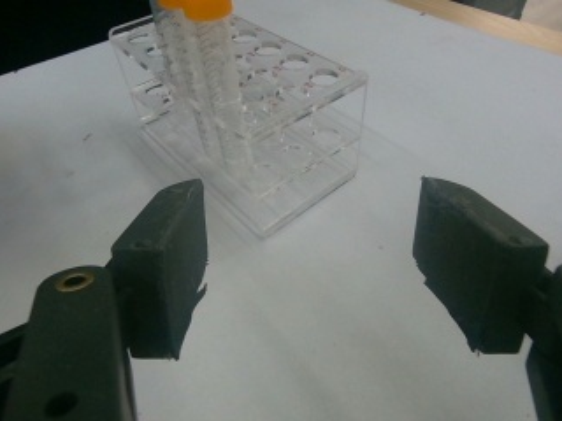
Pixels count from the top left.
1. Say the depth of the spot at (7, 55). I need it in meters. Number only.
0.432
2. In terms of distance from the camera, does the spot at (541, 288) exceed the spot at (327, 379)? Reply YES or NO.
NO
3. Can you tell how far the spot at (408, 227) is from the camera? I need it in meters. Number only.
0.222
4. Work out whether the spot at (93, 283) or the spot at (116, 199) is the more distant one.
spot at (116, 199)
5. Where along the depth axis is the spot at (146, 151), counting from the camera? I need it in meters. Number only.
0.280
